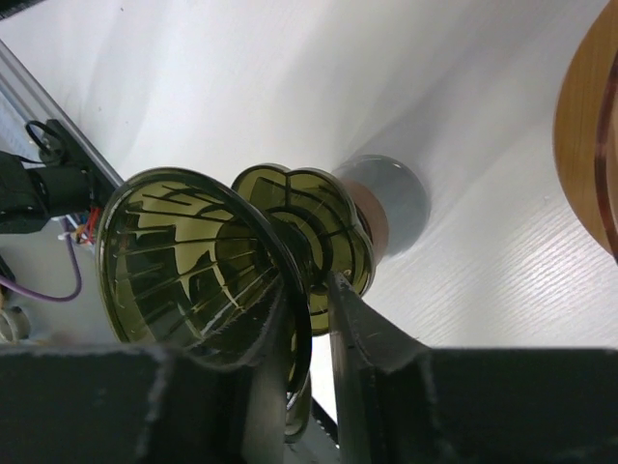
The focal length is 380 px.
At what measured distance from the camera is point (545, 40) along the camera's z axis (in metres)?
0.23

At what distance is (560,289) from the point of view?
0.26 m

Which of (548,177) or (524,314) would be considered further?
(524,314)

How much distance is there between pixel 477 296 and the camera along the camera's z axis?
0.963 feet

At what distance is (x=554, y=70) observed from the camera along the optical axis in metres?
0.24

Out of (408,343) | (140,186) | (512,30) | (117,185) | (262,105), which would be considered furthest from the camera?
(117,185)

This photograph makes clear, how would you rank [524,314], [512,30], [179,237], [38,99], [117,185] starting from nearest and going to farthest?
[179,237] < [512,30] < [524,314] < [117,185] < [38,99]

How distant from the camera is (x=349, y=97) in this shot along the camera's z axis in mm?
305

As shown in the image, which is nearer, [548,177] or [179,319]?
[179,319]

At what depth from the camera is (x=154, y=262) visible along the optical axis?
0.17 metres

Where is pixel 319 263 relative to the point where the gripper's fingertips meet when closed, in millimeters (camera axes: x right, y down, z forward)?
(4, -3, 35)

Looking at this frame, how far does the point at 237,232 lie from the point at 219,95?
229 mm

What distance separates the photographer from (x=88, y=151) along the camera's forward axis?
482 mm

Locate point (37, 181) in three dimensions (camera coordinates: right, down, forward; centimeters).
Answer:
(-31.9, -6.2, 43.1)

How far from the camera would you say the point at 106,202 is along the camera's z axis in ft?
1.59

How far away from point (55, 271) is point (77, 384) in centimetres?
70.2

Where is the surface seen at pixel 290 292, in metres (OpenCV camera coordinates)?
(-0.007, 0.018, 0.118)

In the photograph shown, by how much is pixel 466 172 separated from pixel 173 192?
212mm

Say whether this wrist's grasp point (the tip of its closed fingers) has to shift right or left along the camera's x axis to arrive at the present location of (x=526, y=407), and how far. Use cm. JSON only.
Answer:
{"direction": "right", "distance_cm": 1.8}

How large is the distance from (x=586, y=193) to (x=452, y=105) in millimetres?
161

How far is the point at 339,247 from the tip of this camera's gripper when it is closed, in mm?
42

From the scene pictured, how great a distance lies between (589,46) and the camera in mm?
121

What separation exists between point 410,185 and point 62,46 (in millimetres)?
467

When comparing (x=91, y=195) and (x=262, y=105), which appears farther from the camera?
(x=91, y=195)

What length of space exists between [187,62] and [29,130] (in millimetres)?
254

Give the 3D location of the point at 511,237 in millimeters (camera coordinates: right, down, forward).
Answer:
(143, 2, 271)

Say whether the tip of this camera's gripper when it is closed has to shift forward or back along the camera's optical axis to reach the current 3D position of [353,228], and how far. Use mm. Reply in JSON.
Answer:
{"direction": "forward", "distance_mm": 38}
